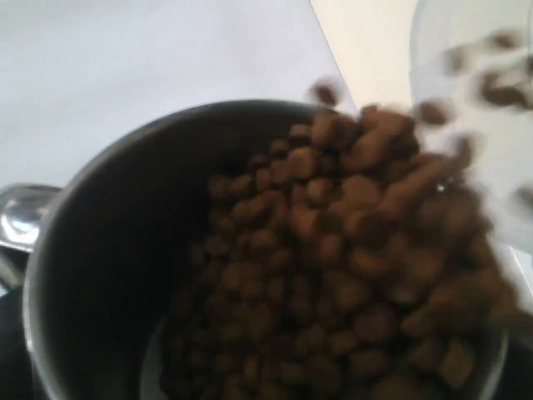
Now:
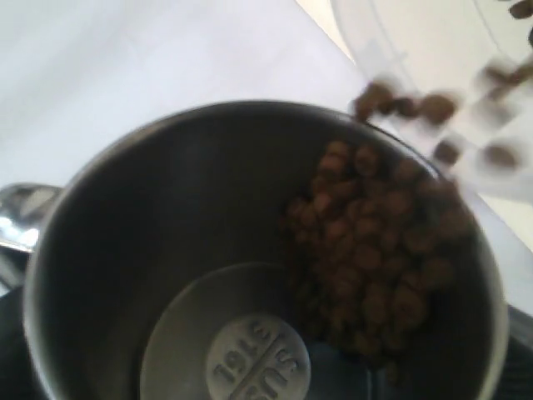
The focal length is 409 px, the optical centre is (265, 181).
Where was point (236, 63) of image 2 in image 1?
[240, 48]
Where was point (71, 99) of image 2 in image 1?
[59, 20]
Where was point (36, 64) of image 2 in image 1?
out of view
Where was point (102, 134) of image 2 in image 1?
[80, 67]
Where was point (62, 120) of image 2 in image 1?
[42, 38]
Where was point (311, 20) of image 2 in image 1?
[325, 35]
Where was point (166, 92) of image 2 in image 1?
[162, 50]
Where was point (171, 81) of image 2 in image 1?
[170, 40]
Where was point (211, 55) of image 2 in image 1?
[218, 31]
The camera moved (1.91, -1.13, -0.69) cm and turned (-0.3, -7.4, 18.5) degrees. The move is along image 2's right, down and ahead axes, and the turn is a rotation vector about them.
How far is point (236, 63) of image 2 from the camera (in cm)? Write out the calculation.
Same point in image 1: (240, 48)
Lens distortion: small
Corrected for the turn = (240, 48) rotated by (0.3, 7.4, -18.5) degrees = (251, 53)
Disparity in x = 251 - 236 = 15 px
Pixels from centre = 251 - 265 = -14 px
Depth = (focal length · move right - pixels from centre · move ahead) / disparity = (409 · 1.91 - (-14) · (-0.69)) / 15 = (781.19 - 9.66) / 15 = 771.53 / 15 = 51.4 cm
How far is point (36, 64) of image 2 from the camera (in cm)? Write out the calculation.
Same point in image 1: out of view, so can't triangulate
Depth by eye ≈ 51.3 cm
